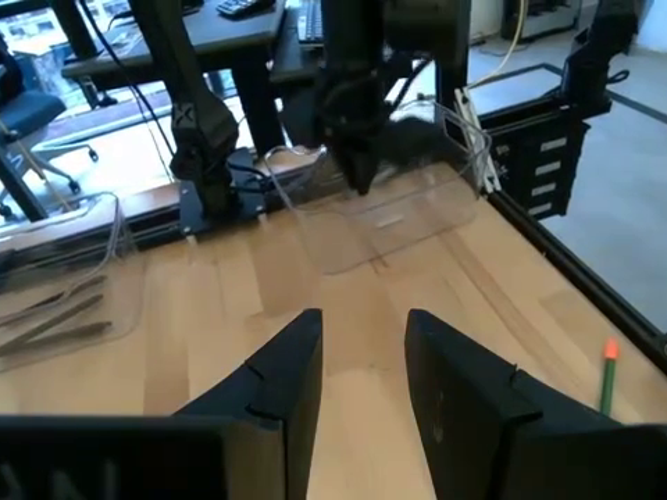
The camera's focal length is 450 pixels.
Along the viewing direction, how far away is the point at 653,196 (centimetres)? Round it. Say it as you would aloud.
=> One hundred seventy-two centimetres
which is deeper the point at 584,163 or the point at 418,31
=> The point at 584,163
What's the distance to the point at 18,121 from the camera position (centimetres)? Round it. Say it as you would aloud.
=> Two hundred thirteen centimetres
